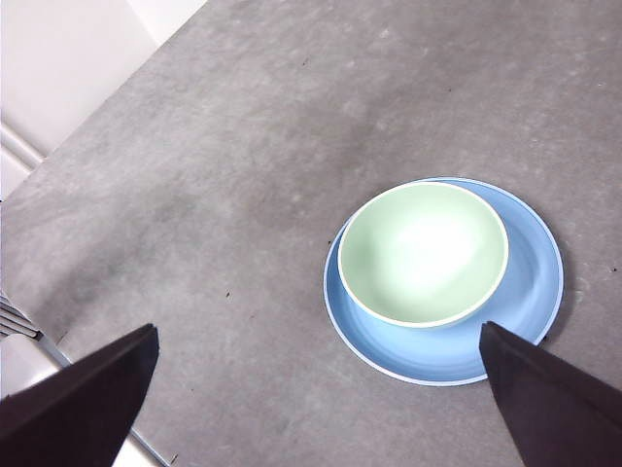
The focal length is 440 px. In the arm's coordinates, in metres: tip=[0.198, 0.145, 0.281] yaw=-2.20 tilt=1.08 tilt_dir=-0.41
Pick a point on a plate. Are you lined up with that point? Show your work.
Plate: pixel (536, 293)
Where the gripper would land if it went straight down: below the picture
Offset right in the picture ≈ 0.097 m
Offset up in the picture ≈ 0.135 m
Picture right, in the arm's axes = (cos(yaw), sin(yaw)) = (cos(-2.20), sin(-2.20)) = (-0.589, -0.808)
Picture up, in the arm's axes = (-sin(yaw), cos(yaw)) = (0.808, -0.589)
Move = offset right · picture right + offset up · picture up = 0.097 · (-0.589, -0.808) + 0.135 · (0.808, -0.589) = (0.052, -0.158) m
New position = tip + move = (0.198, 0.145) + (0.052, -0.158) = (0.250, -0.013) m
Length of the move = √(0.052² + (-0.158)²) = 0.166 m
Lined up (within 0.02 m)? 0.166 ≥ 0.02, so no
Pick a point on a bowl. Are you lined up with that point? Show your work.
Bowl: pixel (423, 253)
Where the gripper would land if it went straight down: below the picture
Offset right in the picture ≈ 0.012 m
Offset up in the picture ≈ 0.194 m
Picture right, in the arm's axes = (cos(yaw), sin(yaw)) = (cos(-2.20), sin(-2.20)) = (-0.589, -0.808)
Picture up, in the arm's axes = (-sin(yaw), cos(yaw)) = (0.808, -0.589)
Move = offset right · picture right + offset up · picture up = 0.012 · (-0.589, -0.808) + 0.194 · (0.808, -0.589) = (0.150, -0.124) m
New position = tip + move = (0.198, 0.145) + (0.150, -0.124) = (0.348, 0.021) m
Length of the move = √(0.150² + (-0.124)²) = 0.195 m
Lined up (within 0.02 m)? 0.195 ≥ 0.02, so no
